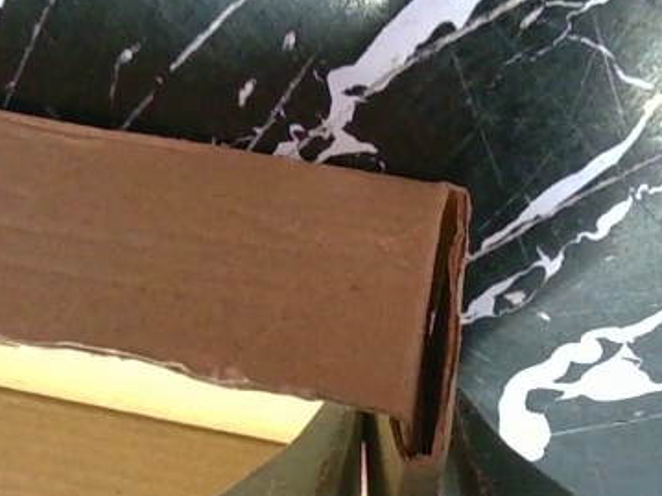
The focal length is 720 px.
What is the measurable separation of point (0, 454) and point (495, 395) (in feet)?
0.41

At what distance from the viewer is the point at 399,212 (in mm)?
116

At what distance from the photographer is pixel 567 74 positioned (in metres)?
0.10

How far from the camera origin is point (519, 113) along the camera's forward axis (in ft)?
0.35

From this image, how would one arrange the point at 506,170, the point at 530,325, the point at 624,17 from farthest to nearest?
the point at 530,325
the point at 506,170
the point at 624,17

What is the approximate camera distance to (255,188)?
0.396 feet

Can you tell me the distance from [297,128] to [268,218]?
1.5 cm

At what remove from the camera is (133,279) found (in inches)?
4.43

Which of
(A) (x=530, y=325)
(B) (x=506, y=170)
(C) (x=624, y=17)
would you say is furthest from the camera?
(A) (x=530, y=325)

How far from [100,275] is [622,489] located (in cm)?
13.0

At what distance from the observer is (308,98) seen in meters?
0.12

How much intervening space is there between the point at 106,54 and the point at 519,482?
0.09 meters

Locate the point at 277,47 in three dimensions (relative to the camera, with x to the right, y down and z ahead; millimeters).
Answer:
(-8, -30, 111)

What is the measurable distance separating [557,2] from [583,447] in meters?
0.10

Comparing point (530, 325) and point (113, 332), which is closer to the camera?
point (113, 332)

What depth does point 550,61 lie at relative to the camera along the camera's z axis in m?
0.10

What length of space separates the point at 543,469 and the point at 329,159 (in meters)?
0.10

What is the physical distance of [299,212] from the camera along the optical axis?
0.12 m

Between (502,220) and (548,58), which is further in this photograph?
(502,220)

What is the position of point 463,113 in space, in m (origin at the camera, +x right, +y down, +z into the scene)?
(0.020, -0.020, 0.110)

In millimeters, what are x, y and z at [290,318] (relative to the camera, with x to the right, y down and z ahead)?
(-6, 10, 108)

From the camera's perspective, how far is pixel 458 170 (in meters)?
0.12

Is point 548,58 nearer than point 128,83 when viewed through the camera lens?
Yes
